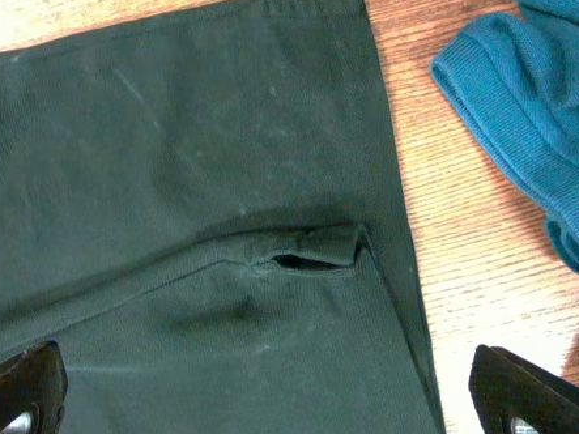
- What left-right shift would put the TCP in line with the fabric at (570, 81) (cm)? Answer in a sentence.
- I'd say 12.3 cm to the right.
- how far in front of the tool tip is the fabric at (570, 81), along the approach
I need it in cm. Tell me briefly.
- 11.3 cm along the approach axis.
